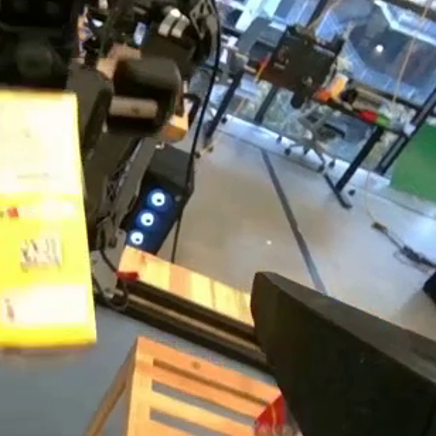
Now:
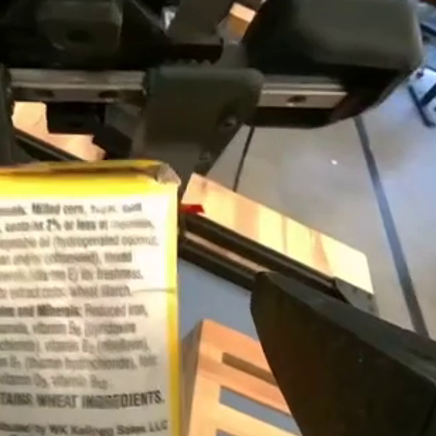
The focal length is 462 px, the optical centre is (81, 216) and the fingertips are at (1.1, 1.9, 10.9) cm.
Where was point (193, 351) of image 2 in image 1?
[132, 358]
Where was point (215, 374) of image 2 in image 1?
[148, 371]
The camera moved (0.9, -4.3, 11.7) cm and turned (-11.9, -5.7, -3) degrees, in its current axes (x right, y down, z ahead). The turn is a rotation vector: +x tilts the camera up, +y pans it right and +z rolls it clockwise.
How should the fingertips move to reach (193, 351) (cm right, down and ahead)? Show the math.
Same point in image 1: (132, 358)
Lens distortion: small
With the camera's turn undone = (132, 358) rotated by (11.9, 5.7, 3) degrees = (171, 263)
Disparity in y = 263 - 351 = -88 px
Pixels from centre = 263 - 216 = 47 px
Depth = (focal length * move down - pixels from centre * move ahead) / disparity = (462 * (-4.3) - 47 * 11.7) / (-88) = (-1986.6 - 549.9) / (-88) = -2536.5 / (-88) = 28.8 cm
Right of the camera = (x - centre x) * depth / focal length = (193 - 81) * 28.8 / 462 = 7.0 cm
Down from the camera = (y - centre y) * depth / focal length = (351 - 216) * 28.8 / 462 = 8.4 cm
Offset = (right, down, depth) - fingertips = (7.0, 8.4, 28.8) - (1.1, 1.9, 10.9) = (5.9, 6.5, 17.9) cm
Between the fingers? no
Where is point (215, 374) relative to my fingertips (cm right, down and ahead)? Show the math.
Same point in image 1: (148, 371)
Lens distortion: small
With the camera's turn undone = (148, 371) rotated by (11.9, 5.7, 3) degrees = (186, 276)
Disparity in y = 276 - 374 = -98 px
Pixels from centre = 276 - 216 = 60 px
Depth = (focal length * move down - pixels from centre * move ahead) / disparity = (462 * (-4.3) - 60 * 11.7) / (-98) = (-1986.6 - 702) / (-98) = -2688.6 / (-98) = 27.4 cm
Right of the camera ≈ 8.1 cm
Down from the camera ≈ 9.4 cm
Offset = (right, down, depth) - fingertips = (8.1, 9.4, 27.4) - (1.1, 1.9, 10.9) = (7.0, 7.5, 16.5) cm
Between the fingers? no
